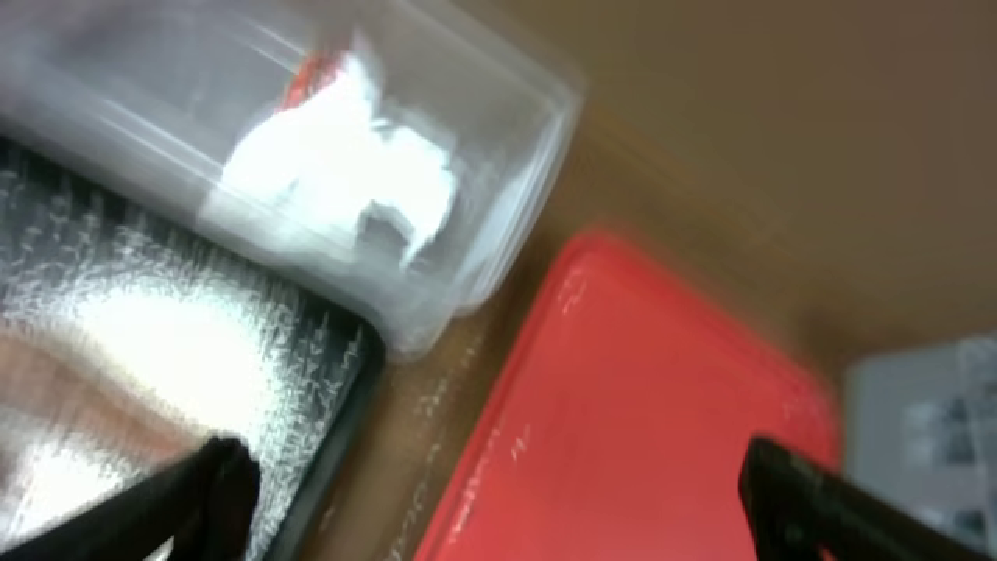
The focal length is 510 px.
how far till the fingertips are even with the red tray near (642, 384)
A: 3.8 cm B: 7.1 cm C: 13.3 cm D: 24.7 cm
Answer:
D
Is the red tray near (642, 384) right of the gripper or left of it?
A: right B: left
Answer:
A
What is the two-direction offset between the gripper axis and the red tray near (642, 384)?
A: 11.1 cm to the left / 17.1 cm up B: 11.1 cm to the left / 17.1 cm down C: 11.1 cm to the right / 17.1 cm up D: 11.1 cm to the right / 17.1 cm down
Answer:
D
